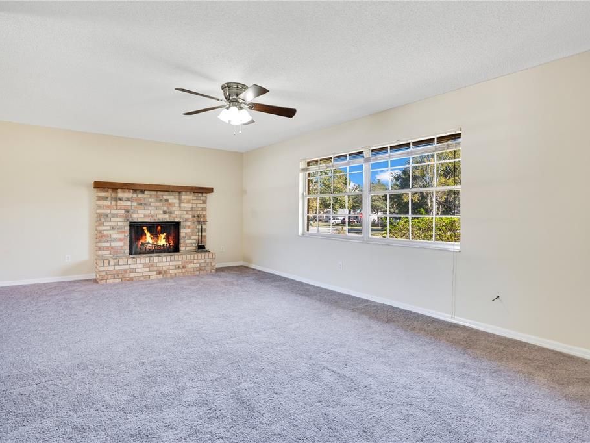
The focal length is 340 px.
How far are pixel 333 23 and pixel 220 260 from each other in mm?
5827

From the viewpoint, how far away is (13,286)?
533 cm

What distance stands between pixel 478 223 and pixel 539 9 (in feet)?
6.48

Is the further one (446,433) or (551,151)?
(551,151)

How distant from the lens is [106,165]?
20.3 ft

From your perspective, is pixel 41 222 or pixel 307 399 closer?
pixel 307 399

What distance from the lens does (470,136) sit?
3.62 metres

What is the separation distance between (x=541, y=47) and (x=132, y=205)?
6317 mm

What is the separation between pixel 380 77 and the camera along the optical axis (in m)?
3.43

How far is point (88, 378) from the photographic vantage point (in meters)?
2.44

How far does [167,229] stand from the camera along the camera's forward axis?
6.80m

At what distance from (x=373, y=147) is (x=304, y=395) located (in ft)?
11.5

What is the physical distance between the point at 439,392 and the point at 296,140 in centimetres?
477

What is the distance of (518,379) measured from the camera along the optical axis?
2.45 m

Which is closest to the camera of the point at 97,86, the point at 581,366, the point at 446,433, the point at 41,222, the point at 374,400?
the point at 446,433

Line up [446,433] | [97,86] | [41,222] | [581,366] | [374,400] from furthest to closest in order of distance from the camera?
[41,222], [97,86], [581,366], [374,400], [446,433]

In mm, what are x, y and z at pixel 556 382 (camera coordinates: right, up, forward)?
(1904, -1169, 2419)

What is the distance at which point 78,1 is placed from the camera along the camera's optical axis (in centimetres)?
226

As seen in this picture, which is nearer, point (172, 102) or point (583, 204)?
point (583, 204)

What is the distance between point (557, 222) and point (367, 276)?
7.67ft

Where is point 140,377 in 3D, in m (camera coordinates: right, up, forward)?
(-1.12, -1.13, 2.45)

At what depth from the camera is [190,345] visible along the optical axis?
305 cm

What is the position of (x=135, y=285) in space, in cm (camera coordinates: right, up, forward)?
(-259, -104, 550)
